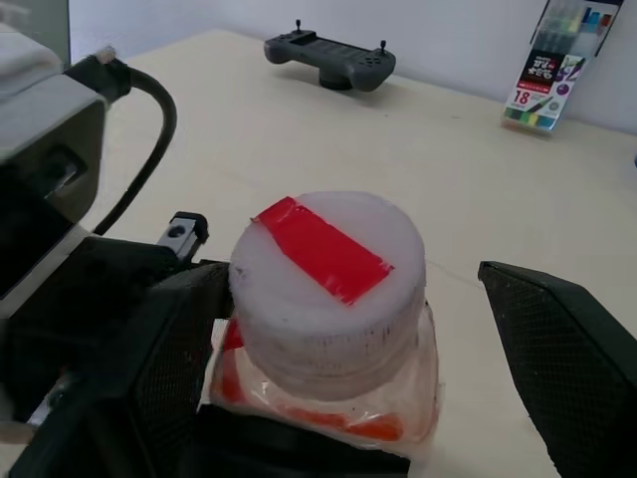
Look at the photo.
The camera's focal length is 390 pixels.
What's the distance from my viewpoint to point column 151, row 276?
approx. 12.6cm
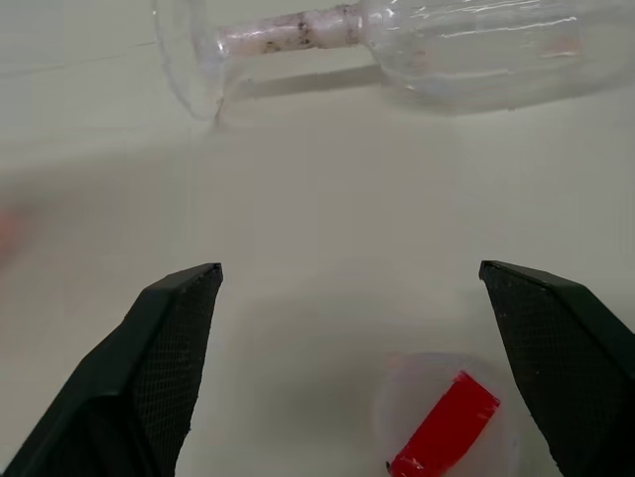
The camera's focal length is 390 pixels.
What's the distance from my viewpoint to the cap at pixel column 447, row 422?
approx. 9.3cm
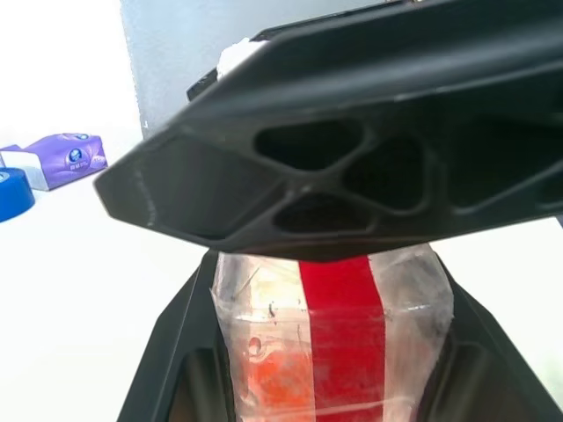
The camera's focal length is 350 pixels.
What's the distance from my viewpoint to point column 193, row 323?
approx. 6.2cm
